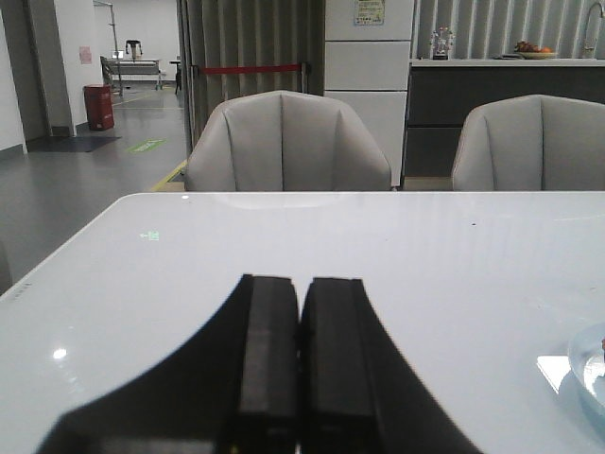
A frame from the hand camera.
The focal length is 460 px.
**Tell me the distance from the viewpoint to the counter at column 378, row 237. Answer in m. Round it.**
0.70m

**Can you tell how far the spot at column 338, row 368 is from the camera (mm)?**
82mm

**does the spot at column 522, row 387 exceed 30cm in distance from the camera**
yes

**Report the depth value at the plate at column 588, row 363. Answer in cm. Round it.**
41cm

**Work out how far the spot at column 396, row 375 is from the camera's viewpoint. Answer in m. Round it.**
0.08m

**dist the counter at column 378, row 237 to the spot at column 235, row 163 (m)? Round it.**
0.55m

